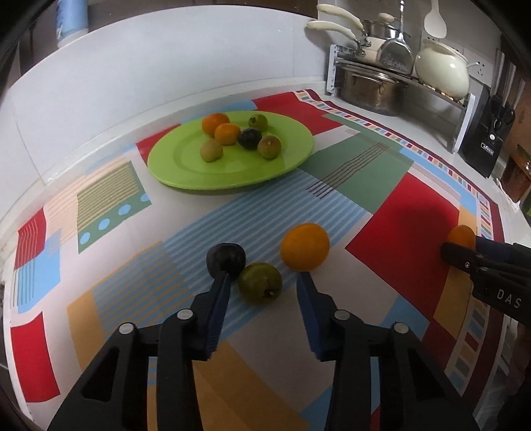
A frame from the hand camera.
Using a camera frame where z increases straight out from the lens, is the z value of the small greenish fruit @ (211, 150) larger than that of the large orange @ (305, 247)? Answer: Yes
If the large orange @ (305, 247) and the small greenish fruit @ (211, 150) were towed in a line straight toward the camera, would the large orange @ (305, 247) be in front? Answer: Yes
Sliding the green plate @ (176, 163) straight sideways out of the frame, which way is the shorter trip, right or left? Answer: Left
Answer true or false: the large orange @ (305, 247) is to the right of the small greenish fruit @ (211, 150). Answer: True
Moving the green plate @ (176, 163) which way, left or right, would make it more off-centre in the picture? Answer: Left
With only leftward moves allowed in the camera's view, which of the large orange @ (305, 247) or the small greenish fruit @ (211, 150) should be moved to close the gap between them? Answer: The large orange
